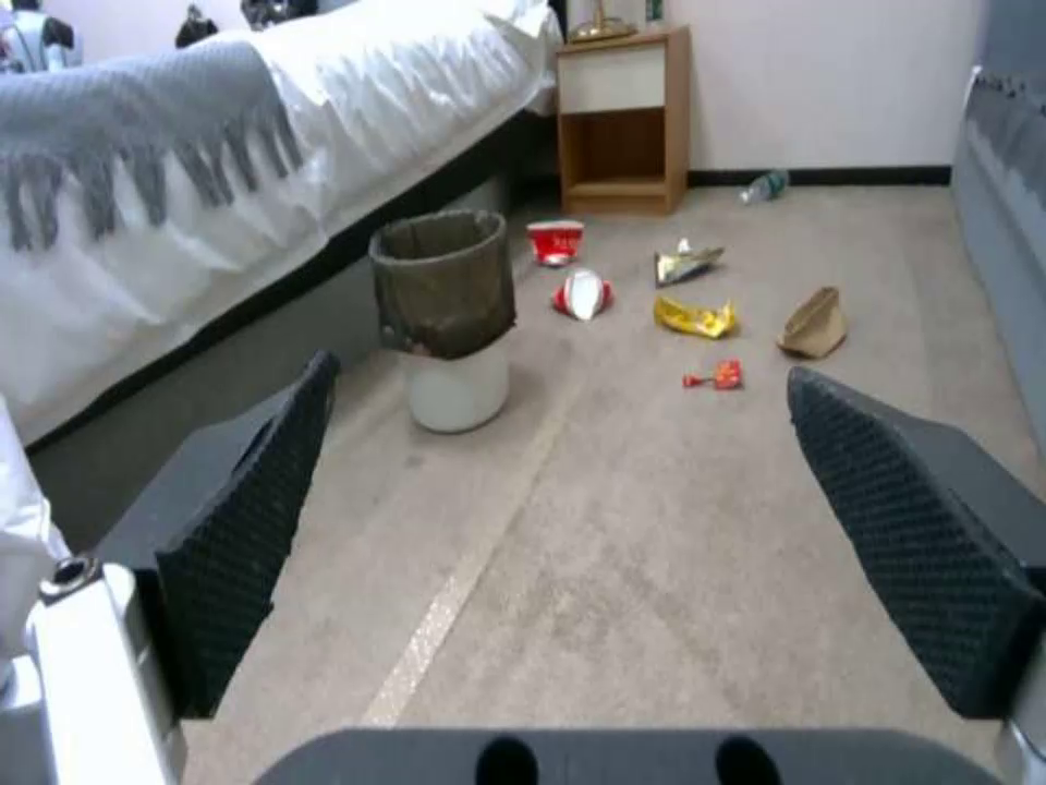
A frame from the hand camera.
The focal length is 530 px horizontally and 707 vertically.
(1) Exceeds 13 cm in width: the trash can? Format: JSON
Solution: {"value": true}
